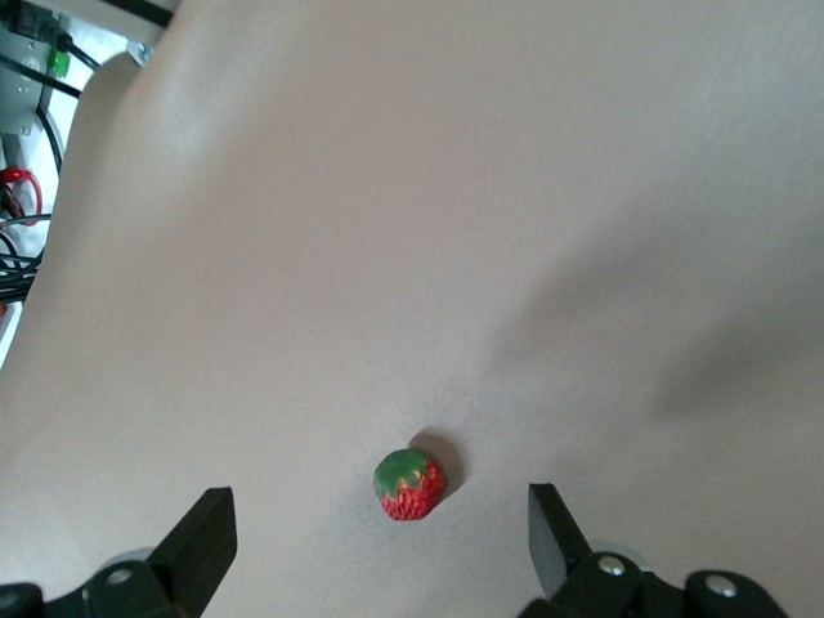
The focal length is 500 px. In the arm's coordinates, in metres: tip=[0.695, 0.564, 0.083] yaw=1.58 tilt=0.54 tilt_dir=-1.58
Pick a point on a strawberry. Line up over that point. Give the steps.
Strawberry: at (410, 482)
Where the gripper would land: (477, 422)
Gap right in the image ≈ -0.025 m
Gap up in the image ≈ -0.028 m
Image right, in the arm's axes = (cos(yaw), sin(yaw)) = (cos(1.58), sin(1.58)) = (-0.009, 1.000)
Image up, in the arm's axes = (-sin(yaw), cos(yaw)) = (-1.000, -0.009)
Move = gap right * image right + gap up * image up = -0.025 * (-0.009, 1.000) + (-0.028) * (-1.000, -0.009) = (0.028, -0.025) m
Target = tip + move = (0.695, 0.564) + (0.028, -0.025) = (0.723, 0.539) m
Length of the move = sqrt(0.028^2 + (-0.025)^2) = 0.038 m
Lined up to begin with (within 0.02 m)? 0.038 >= 0.02, so no
